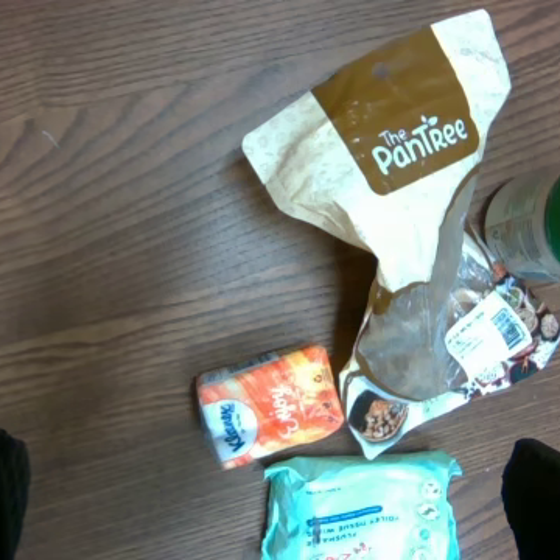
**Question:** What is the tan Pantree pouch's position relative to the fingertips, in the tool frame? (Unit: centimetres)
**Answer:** right: 4.8 / up: 2.1 / forward: 16.6

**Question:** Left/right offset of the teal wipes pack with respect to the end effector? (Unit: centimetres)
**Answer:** right: 5.5

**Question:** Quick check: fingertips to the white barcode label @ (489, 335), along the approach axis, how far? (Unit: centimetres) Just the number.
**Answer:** 18.0

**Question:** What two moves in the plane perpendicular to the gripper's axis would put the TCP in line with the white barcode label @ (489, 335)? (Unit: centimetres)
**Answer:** right: 13.3 / down: 8.6

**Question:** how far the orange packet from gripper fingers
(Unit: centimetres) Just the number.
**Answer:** 19.0

